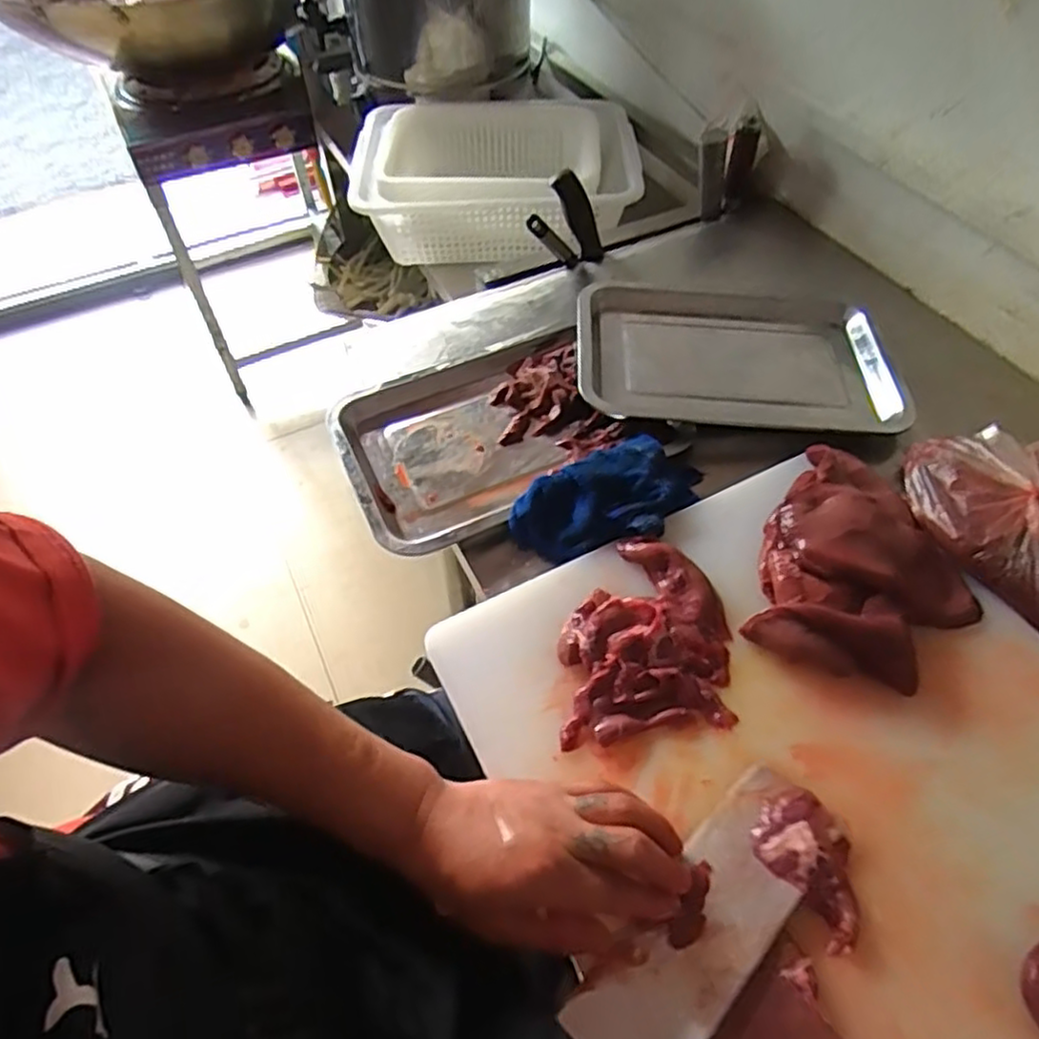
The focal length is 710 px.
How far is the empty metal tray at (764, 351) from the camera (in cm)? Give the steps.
Edge pixels: (577, 355), (903, 383)
Physical size ≈ 32.5 cm
Apparent size = √((903 - 577)² + (383 - 355)²) = 327 px
Distance = focal length × physical size / apparent size = 710 × 32.5 / 327 = 70.6 cm
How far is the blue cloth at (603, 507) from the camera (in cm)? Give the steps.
Edge pixels: (511, 536), (695, 470)
Physical size ≈ 16.4 cm
Apparent size = √((695 - 511)² + (536 - 470)²) = 195 px
Distance = focal length × physical size / apparent size = 710 × 16.4 / 195 = 59.7 cm
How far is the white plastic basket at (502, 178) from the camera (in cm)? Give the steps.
Edge pixels: (347, 195), (644, 185)
Physical size ≈ 42.5 cm
Apparent size = √((644 - 347)² + (195 - 185)²) = 297 px
Distance = focal length × physical size / apparent size = 710 × 42.5 / 297 = 101.6 cm
